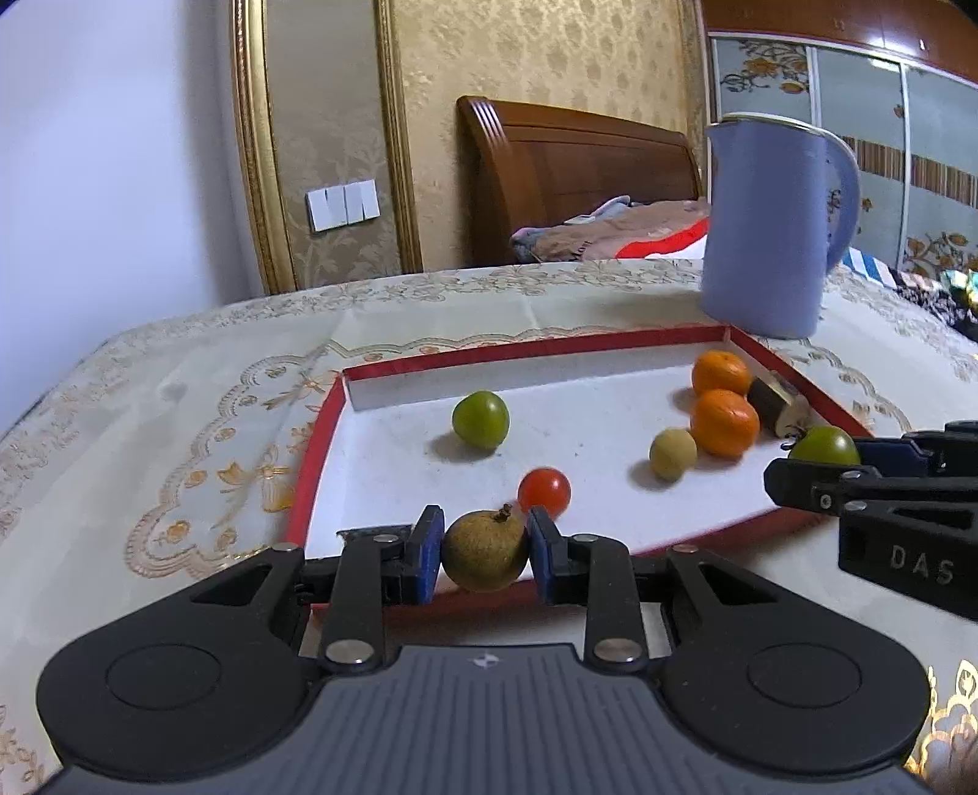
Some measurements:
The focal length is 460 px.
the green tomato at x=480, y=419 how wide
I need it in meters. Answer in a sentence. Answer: The true width of the green tomato at x=480, y=419 is 0.035 m.
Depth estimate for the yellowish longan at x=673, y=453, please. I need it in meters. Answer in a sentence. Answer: In this image, the depth of the yellowish longan at x=673, y=453 is roughly 0.233 m.
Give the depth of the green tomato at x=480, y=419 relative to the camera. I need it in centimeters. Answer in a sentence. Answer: Along the camera's viewing axis, the green tomato at x=480, y=419 is 26.6 cm out.
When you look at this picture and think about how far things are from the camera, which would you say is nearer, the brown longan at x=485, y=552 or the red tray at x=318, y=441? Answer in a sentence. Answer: Between the brown longan at x=485, y=552 and the red tray at x=318, y=441, the lens is nearest to the brown longan.
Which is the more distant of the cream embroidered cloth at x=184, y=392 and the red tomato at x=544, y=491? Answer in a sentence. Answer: Looking at the cream embroidered cloth at x=184, y=392 and the red tomato at x=544, y=491, the one further back is the cream embroidered cloth.
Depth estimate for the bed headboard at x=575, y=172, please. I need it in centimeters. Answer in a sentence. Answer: The bed headboard at x=575, y=172 appears at a camera distance of 137.6 cm.
